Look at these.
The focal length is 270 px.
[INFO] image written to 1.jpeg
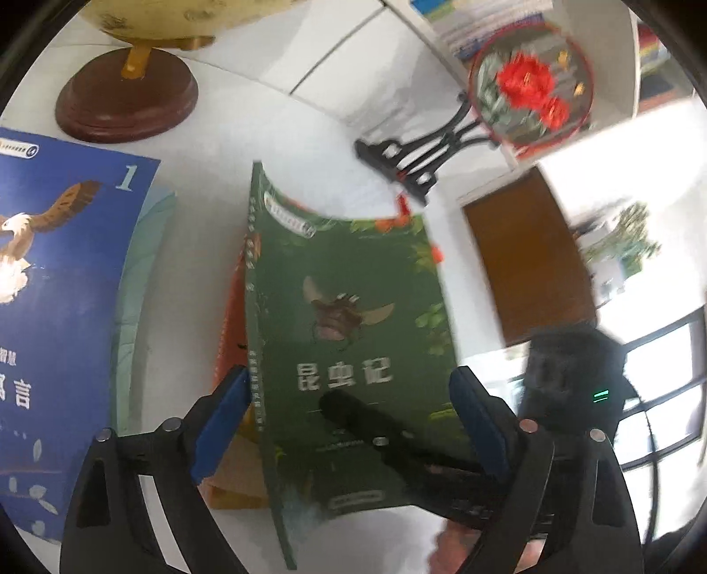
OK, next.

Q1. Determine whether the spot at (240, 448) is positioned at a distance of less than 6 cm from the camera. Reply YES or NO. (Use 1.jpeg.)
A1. NO

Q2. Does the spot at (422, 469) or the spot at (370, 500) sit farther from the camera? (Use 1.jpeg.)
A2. the spot at (370, 500)

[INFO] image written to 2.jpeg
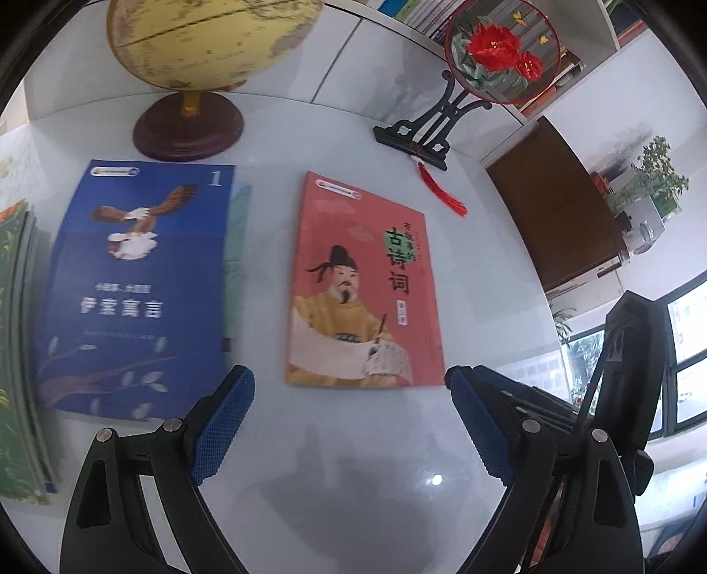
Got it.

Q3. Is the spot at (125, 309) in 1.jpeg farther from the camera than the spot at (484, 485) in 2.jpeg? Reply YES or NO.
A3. NO

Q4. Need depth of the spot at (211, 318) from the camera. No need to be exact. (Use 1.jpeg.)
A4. 14 cm

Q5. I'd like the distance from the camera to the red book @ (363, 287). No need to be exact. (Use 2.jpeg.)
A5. 26 cm

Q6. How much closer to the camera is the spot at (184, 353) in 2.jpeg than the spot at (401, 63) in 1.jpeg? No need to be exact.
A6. 10 cm

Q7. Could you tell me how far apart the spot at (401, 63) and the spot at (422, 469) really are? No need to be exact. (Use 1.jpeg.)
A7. 41 cm

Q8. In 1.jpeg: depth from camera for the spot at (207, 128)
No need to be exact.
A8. 17 cm

